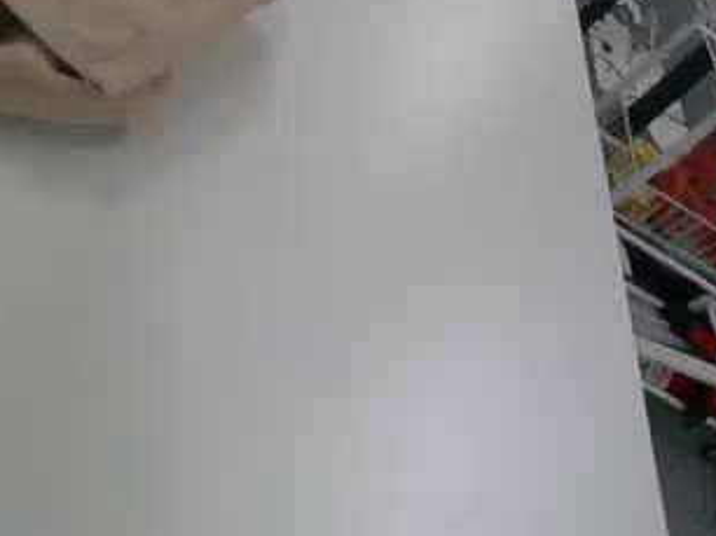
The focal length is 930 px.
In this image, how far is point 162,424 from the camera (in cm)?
34.3

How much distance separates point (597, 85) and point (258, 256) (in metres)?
2.59

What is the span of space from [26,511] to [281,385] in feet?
0.39

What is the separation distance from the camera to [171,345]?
0.36m

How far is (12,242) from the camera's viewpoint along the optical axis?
34.7 centimetres

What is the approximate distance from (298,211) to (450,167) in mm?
136

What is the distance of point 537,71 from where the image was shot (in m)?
0.69

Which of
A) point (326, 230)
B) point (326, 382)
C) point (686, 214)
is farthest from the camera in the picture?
point (686, 214)

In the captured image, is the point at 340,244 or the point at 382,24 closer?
the point at 340,244

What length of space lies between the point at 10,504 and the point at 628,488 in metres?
0.31

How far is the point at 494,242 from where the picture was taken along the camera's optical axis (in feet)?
1.74

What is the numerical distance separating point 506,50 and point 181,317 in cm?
39.8

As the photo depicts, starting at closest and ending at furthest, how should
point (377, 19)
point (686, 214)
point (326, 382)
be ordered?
point (326, 382), point (377, 19), point (686, 214)

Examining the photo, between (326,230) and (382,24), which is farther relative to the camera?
(382,24)

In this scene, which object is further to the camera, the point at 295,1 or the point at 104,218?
the point at 295,1

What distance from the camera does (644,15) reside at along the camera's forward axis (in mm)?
3453

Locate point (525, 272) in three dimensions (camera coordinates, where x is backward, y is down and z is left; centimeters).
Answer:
(-53.2, 0.2, -9.5)

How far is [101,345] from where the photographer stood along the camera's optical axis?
0.35 m

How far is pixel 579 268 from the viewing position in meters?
0.57

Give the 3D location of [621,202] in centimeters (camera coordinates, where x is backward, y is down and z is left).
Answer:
(-156.7, -11.3, -44.5)

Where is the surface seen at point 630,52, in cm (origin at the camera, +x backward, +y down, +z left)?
(-314.2, -74.8, -94.2)

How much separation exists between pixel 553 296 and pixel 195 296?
0.23m

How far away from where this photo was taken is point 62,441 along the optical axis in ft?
1.04
